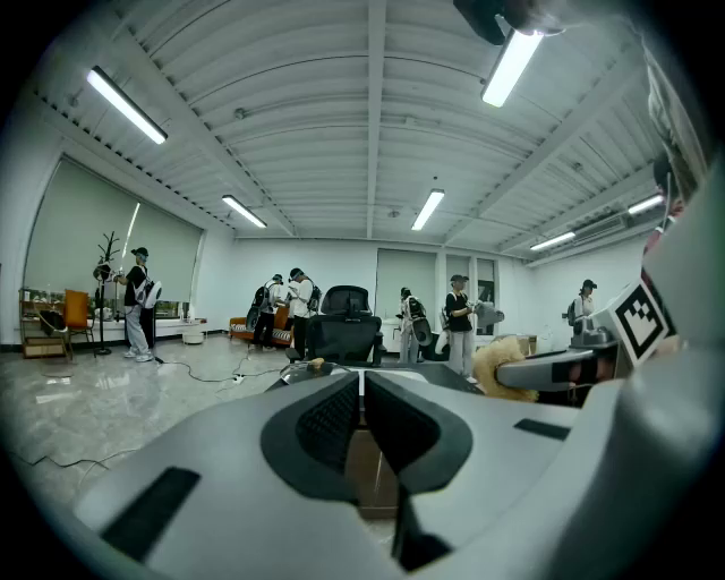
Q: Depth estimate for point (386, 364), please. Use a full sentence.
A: The estimated depth of point (386, 364) from the camera is 91.0 cm.
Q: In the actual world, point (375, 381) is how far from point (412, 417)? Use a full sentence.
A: The distance separating point (375, 381) and point (412, 417) is roughly 3.7 cm.
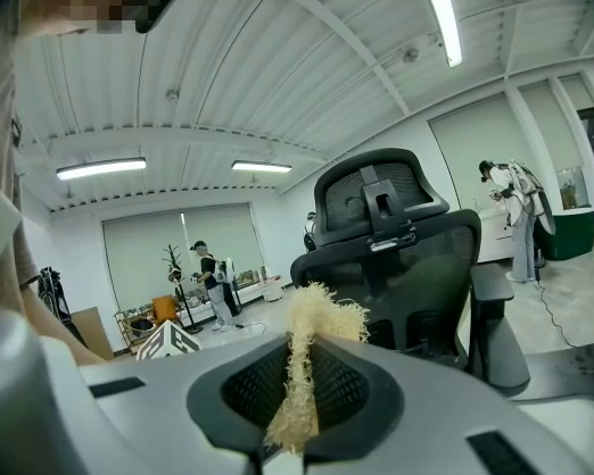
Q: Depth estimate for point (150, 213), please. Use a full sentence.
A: The estimated depth of point (150, 213) from the camera is 310.6 cm.
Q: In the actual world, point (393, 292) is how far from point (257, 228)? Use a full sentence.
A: The distance separating point (393, 292) and point (257, 228) is roughly 447.2 cm.
